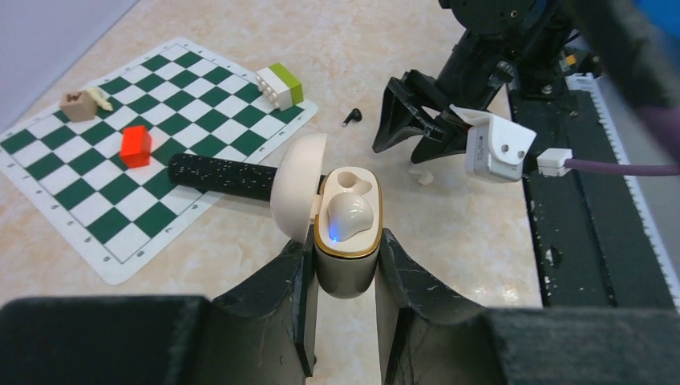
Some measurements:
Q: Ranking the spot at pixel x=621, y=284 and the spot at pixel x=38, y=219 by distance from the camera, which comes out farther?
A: spot at pixel x=38, y=219
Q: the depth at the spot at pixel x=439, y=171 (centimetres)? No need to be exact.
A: 43
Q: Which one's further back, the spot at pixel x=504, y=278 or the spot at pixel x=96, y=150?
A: spot at pixel x=96, y=150
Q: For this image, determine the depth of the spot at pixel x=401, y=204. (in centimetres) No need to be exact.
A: 41
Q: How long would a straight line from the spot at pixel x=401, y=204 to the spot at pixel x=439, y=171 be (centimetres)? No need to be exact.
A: 7
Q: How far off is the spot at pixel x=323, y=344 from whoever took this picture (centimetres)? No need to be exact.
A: 32
